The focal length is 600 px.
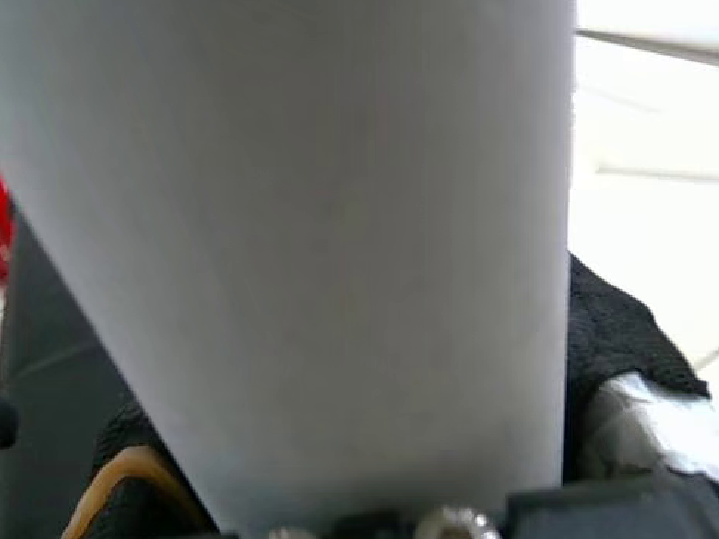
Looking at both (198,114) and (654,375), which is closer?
(198,114)

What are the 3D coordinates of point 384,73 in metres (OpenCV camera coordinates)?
(0.002, -0.014, 0.043)

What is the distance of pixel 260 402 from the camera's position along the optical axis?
0.199 feet

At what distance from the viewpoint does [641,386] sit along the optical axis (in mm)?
68

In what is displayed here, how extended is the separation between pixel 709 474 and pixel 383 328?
1.55 inches

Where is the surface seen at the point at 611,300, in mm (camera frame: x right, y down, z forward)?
(31, 4, 75)

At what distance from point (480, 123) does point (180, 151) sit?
0.024m

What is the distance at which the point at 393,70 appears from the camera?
4.3cm

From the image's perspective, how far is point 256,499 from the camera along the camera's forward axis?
69 mm

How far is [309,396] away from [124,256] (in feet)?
0.075

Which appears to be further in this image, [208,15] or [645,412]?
[645,412]

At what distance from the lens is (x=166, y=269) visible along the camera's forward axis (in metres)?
0.051

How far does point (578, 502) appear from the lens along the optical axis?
0.210ft

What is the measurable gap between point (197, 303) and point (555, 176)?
0.035 m

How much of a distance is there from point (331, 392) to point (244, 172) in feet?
0.084

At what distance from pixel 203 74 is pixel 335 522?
0.176ft

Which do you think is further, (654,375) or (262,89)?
(654,375)

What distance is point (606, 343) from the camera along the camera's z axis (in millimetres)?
69

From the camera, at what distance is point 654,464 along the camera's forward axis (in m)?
0.070

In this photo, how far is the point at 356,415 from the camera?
6.3cm

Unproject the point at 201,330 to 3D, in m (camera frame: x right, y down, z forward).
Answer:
(-0.015, 0.006, 0.055)
